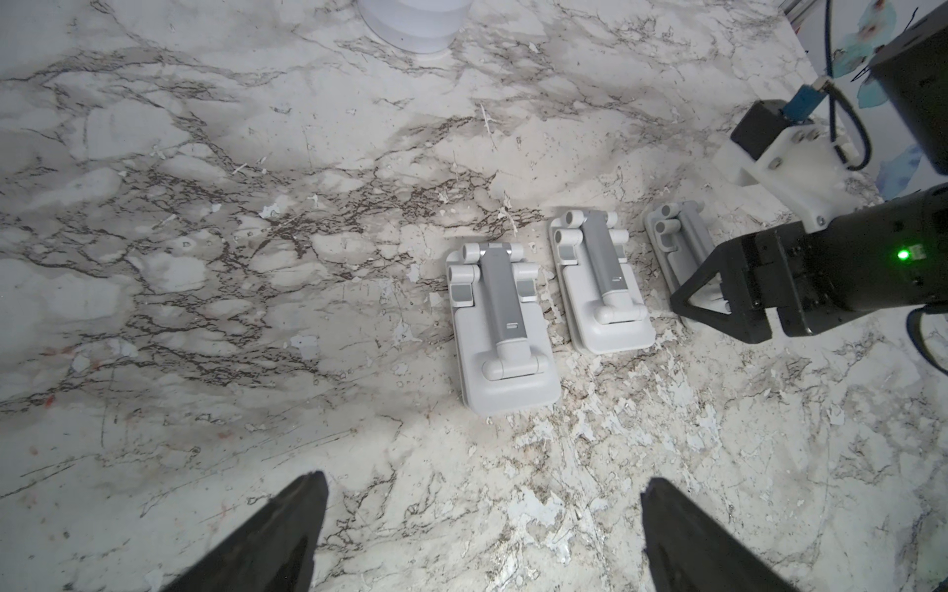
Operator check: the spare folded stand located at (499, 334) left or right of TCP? Right
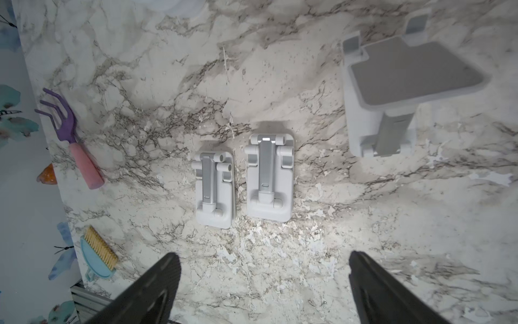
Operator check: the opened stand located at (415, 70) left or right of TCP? Right
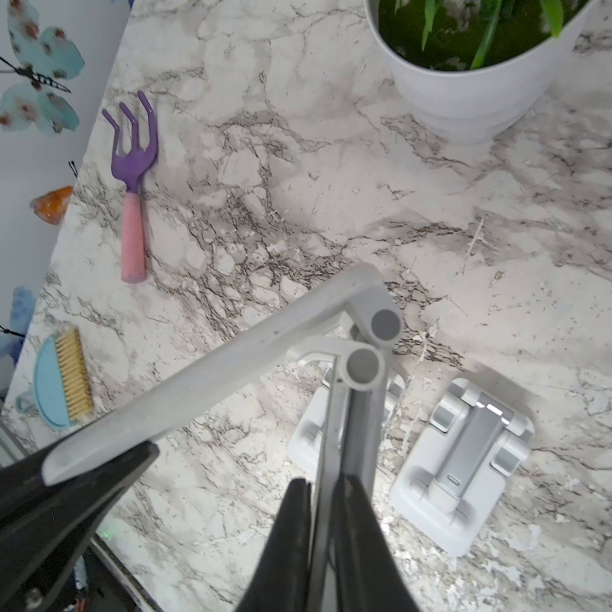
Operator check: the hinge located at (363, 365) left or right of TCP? Right
